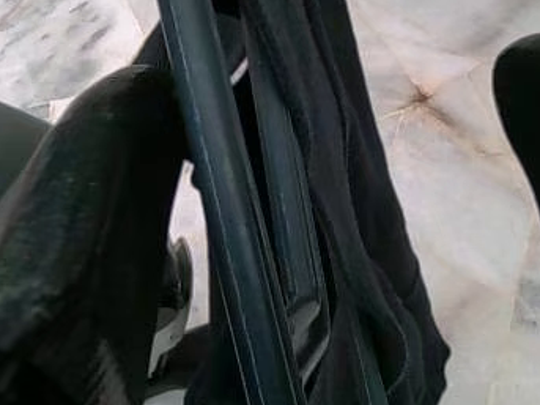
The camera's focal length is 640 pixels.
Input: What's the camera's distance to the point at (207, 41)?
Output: The camera is 82 millimetres from the point at (207, 41).
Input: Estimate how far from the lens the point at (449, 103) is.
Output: About 862 millimetres from the camera.
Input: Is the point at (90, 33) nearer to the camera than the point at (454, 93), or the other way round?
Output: Should be the point at (454, 93).
